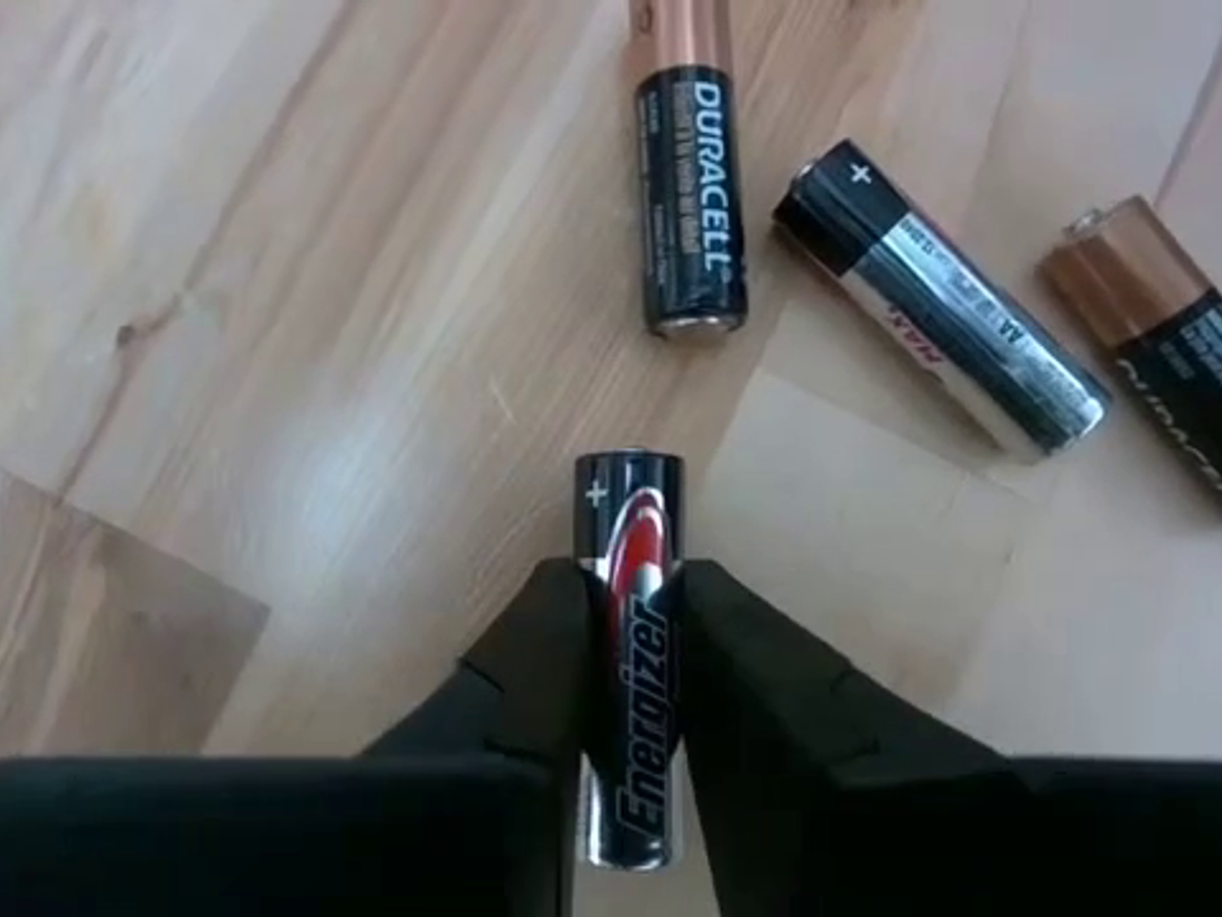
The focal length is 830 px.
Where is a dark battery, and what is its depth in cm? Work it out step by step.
Position in the image: (627, 482)
Endpoints: (630, 452), (630, 869)
Size in the image = 869 − 452 = 417 px
Real size ≈ 4.6 cm
Depth = focal length × real size ÷ size in the image = 830 × 4.6 ÷ 417 = 9.2 cm
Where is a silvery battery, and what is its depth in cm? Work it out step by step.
Position in the image: (1006, 370)
Endpoints: (802, 172), (1075, 439)
Size in the image = √((1075 − 802)² + (439 − 172)²) = 382 px
Real size ≈ 4.8 cm
Depth = focal length × real size ÷ size in the image = 830 × 4.8 ÷ 382 = 10.4 cm
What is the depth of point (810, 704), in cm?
6.8
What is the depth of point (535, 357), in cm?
11.1
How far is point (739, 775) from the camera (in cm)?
7.5
